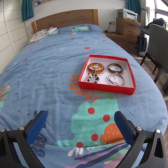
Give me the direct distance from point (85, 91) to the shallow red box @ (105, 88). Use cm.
7.2 centimeters
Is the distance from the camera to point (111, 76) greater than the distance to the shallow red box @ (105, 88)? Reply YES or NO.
YES
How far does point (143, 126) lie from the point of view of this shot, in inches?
6.5 inches
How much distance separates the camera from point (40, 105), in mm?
252 millimeters
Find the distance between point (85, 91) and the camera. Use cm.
28.6 centimeters
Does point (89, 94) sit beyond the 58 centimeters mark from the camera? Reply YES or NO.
NO
